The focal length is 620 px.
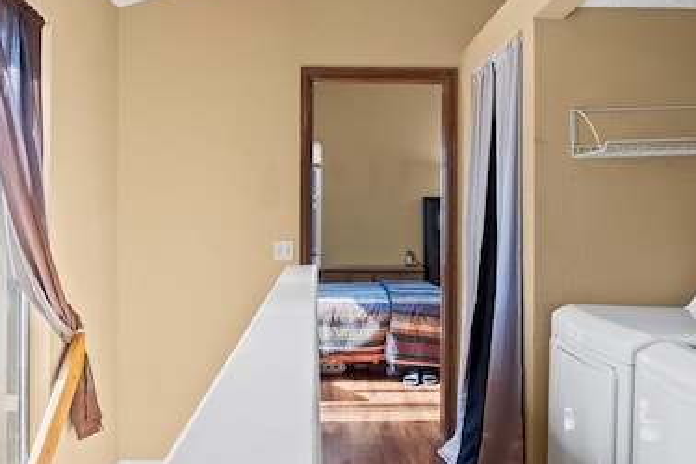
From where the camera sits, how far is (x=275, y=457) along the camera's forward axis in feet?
1.77

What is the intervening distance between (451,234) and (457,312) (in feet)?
1.46

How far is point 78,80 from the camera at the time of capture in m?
2.83

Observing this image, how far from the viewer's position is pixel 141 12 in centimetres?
336

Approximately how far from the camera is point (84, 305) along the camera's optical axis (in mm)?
2945

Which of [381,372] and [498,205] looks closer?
[498,205]

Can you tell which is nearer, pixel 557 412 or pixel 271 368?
pixel 271 368

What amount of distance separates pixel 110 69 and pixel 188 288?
1.28 meters

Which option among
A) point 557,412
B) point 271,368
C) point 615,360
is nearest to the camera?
point 271,368

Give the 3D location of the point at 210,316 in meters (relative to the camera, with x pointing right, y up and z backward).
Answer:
(-0.78, -0.47, -3.51)

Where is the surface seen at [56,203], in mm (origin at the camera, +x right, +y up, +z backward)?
(-1264, 126, -2618)

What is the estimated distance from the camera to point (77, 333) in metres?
2.74

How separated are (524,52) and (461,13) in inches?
45.7

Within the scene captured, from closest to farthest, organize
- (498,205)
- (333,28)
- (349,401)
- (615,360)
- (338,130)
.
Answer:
(615,360) < (498,205) < (333,28) < (349,401) < (338,130)

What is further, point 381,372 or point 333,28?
point 381,372

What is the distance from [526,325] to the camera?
2.52m

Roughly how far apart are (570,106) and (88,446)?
2.69 meters

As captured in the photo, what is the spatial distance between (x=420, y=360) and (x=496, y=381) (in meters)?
2.14

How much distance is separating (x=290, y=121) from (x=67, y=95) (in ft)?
3.95

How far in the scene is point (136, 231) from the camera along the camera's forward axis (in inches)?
136

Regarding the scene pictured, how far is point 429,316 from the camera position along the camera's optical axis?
15.8ft

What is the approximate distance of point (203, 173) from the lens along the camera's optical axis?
346cm

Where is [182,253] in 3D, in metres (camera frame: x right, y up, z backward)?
(-0.94, -0.12, -3.48)
